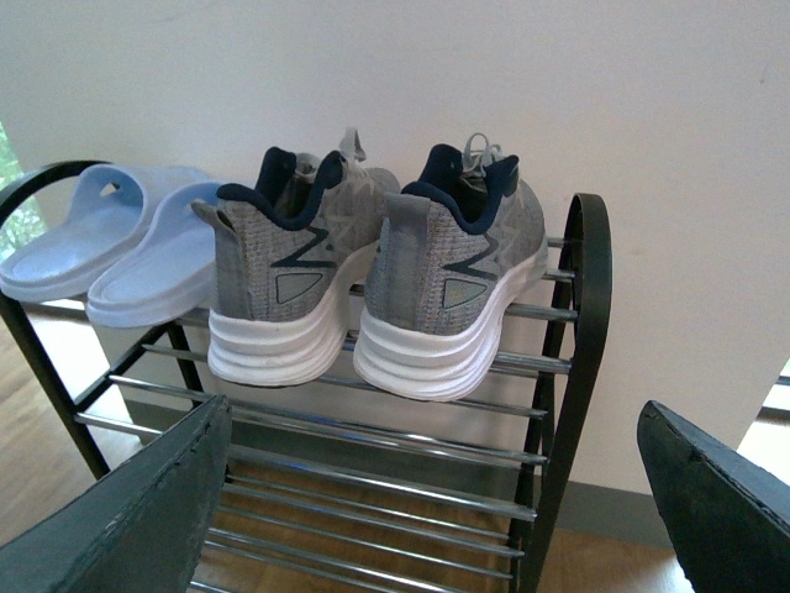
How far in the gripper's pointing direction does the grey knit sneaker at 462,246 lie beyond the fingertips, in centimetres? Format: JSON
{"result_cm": 16.4}
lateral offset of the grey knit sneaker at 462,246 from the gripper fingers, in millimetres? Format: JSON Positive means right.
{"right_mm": 27}
